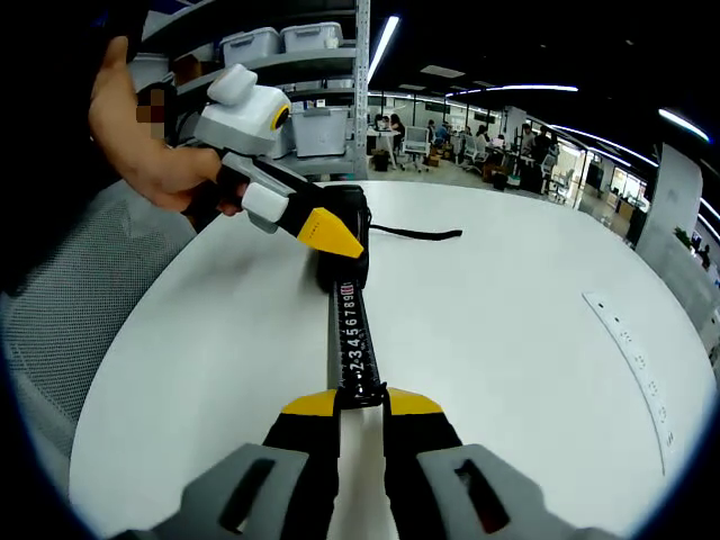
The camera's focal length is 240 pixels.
- Please report the distance between the lens and the point at x=524, y=440. Give it in cm. Roughly is fine.
- 10 cm
- I'm trying to tell which is farther from the camera, the point at x=513, y=119 or the point at x=330, y=126.
- the point at x=513, y=119
- Give me the range from the camera to the point at x=493, y=433. Give it in cm. Roughly is fine.
- 11 cm
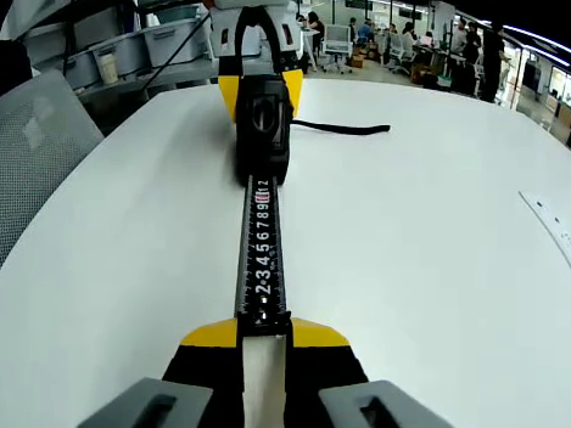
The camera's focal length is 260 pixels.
- Please report the distance between the lens and the point at x=217, y=248. Give it in cm. Roughly is fine.
- 17 cm
- I'm trying to tell which is farther from the camera, the point at x=121, y=181 or the point at x=330, y=212.
- the point at x=121, y=181
- Give me the range from the camera to the point at x=93, y=219. Give it in cm. Roughly is fine.
- 19 cm
